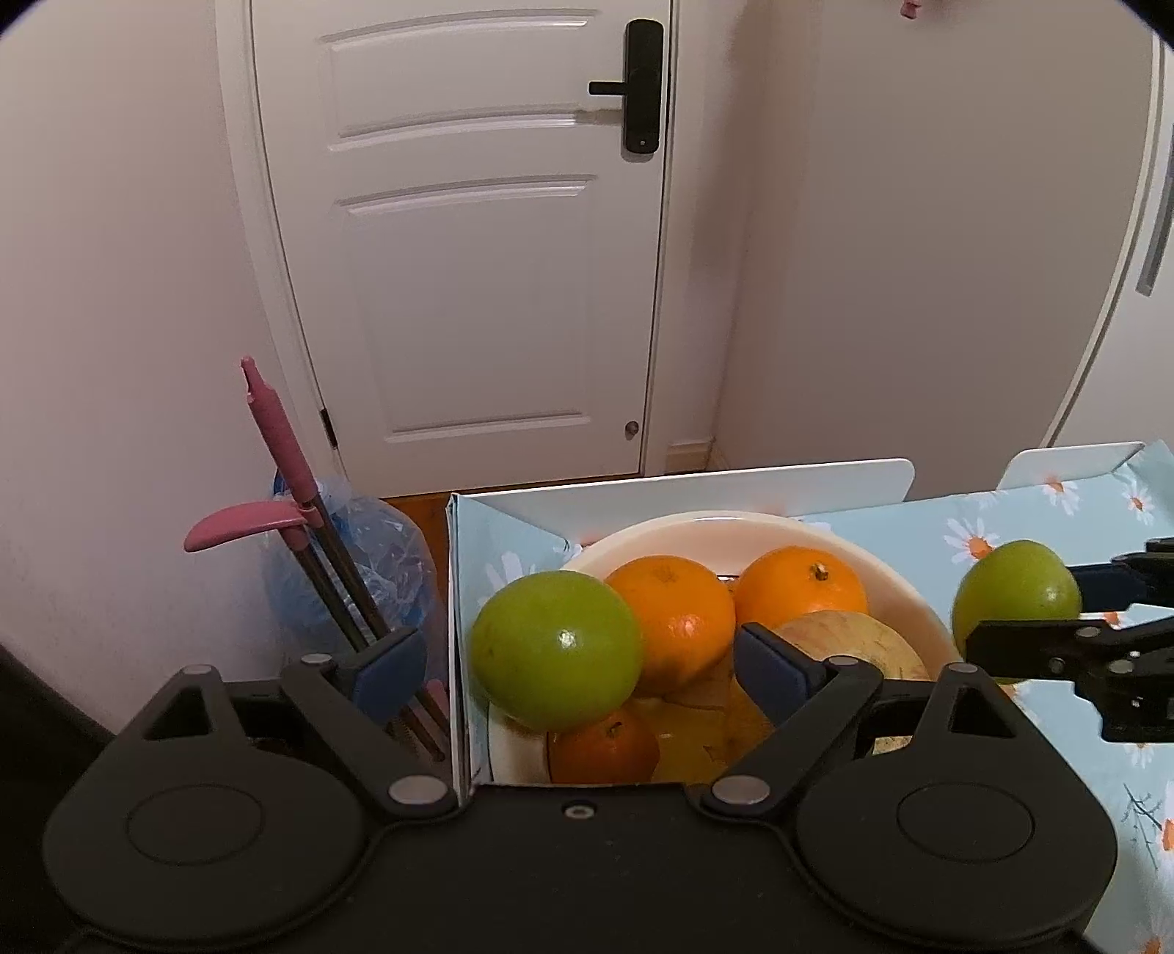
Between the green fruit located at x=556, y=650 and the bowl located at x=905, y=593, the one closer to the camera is the green fruit.
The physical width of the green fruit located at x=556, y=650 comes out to 5.4 cm.
